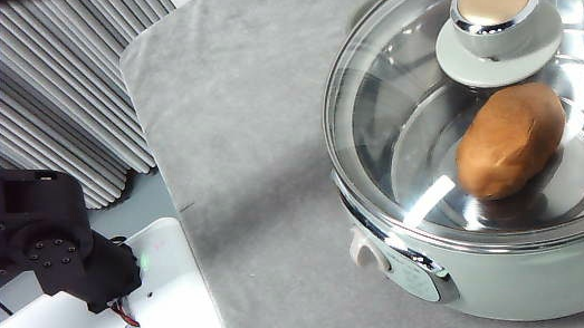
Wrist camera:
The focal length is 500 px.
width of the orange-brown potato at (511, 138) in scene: 61 mm
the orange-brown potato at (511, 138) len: 91 mm
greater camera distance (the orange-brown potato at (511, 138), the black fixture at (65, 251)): the black fixture
